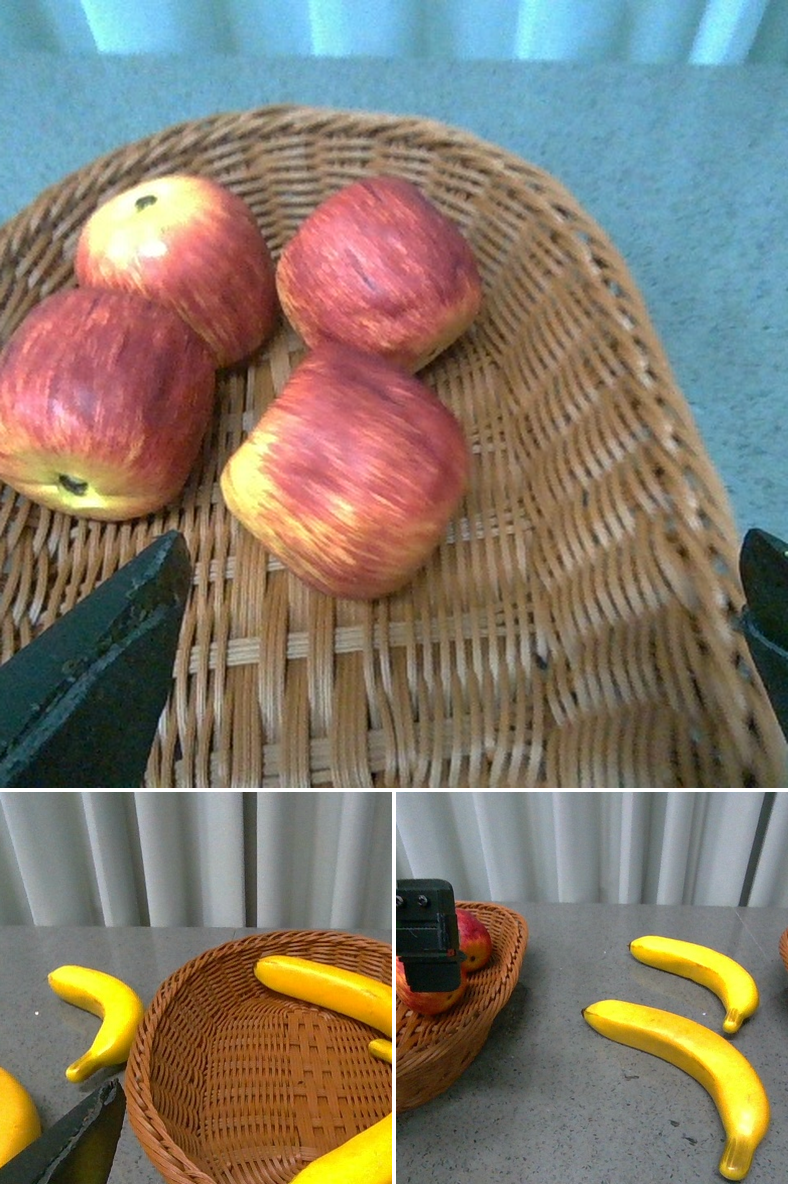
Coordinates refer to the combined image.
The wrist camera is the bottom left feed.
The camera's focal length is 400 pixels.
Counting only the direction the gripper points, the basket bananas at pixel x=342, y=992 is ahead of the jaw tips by 9.5 inches.
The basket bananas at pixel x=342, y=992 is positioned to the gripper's right.
